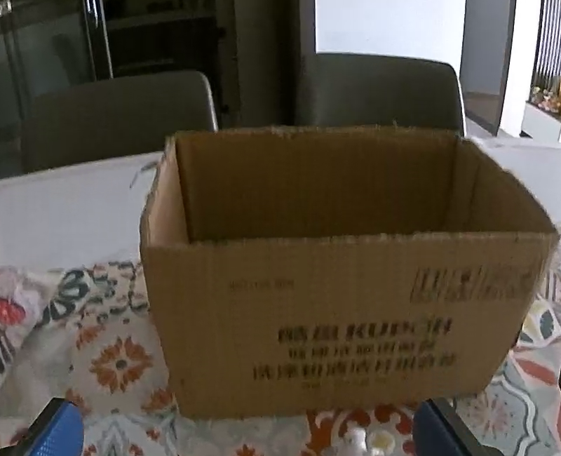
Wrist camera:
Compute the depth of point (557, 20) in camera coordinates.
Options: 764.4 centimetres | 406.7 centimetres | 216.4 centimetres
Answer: 216.4 centimetres
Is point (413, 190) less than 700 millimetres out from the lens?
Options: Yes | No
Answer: Yes
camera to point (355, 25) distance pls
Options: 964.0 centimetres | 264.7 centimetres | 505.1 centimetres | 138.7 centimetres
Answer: 138.7 centimetres
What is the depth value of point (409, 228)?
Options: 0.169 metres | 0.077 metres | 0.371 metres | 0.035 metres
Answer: 0.371 metres
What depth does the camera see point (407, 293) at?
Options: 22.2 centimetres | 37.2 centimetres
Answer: 22.2 centimetres
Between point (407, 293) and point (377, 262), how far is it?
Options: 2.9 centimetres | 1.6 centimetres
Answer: 2.9 centimetres
